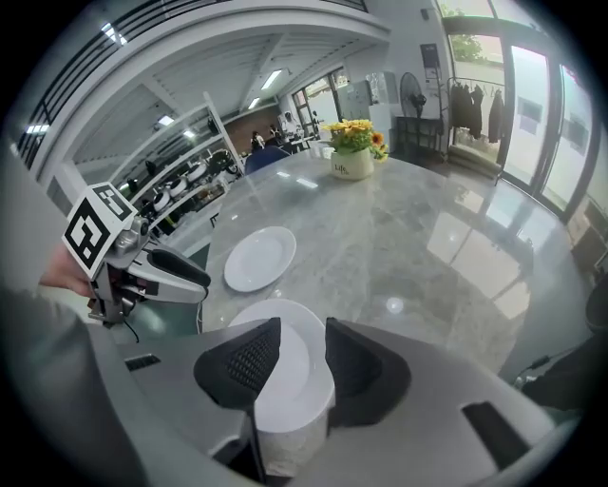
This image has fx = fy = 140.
Tell me the distance between the camera and pixel (258, 156). In cm, please.
=> about 100.6 centimeters
does the larger plate at (260, 256) sit closer to the lens than the smaller plate at (284, 372) does
(Y/N)
=> N
If I drew a straight line from the smaller plate at (284, 372) to the larger plate at (260, 256), how long would it be? In cm, please.
=> about 19.9 centimeters
I want to know how far pixel (273, 120) is from the camera. In cm, please.
=> about 370.0 centimeters
For my depth test, please say which of pixel (300, 116) and pixel (325, 262) is the farther object.
=> pixel (300, 116)
How far are pixel (321, 350) and pixel (325, 262) from each other? In cm, please.
=> about 12.3 centimeters
